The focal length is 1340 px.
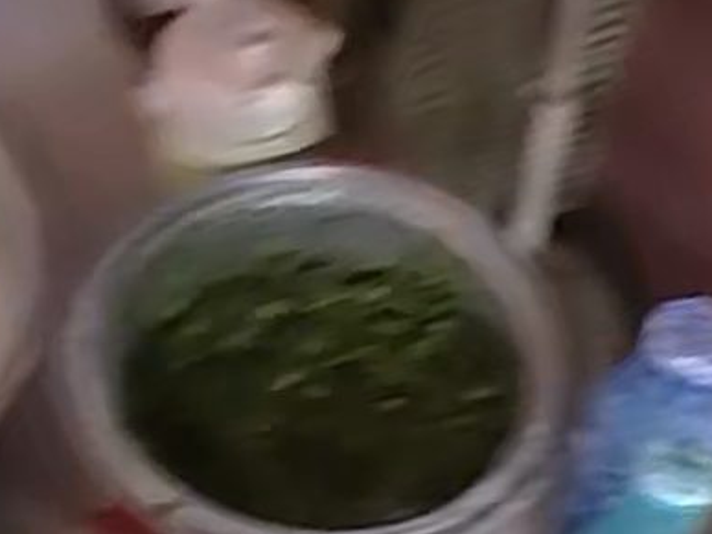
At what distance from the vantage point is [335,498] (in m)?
0.709

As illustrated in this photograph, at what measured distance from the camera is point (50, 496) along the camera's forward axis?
28.63 inches

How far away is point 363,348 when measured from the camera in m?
0.761

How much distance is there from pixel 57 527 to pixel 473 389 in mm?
241

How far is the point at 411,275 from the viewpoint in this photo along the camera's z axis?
0.785 metres

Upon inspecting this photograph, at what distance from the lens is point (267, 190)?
2.528 feet

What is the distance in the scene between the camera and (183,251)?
0.782 meters

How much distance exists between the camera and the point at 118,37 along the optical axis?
82.2 centimetres

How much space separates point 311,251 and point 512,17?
82.1 centimetres

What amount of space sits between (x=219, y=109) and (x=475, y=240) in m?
0.163

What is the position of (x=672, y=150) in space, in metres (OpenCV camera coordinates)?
(0.486, -0.178, 2.099)

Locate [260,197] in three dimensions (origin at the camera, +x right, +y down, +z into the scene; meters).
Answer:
(-0.055, -0.039, 0.774)

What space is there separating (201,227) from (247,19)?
0.121 m

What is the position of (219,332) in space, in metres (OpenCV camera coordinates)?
(-0.079, 0.038, 0.773)

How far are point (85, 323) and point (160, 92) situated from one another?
0.151 metres

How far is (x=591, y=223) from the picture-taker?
5.569 ft

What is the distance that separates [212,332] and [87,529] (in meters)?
0.133

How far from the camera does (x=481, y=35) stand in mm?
1587
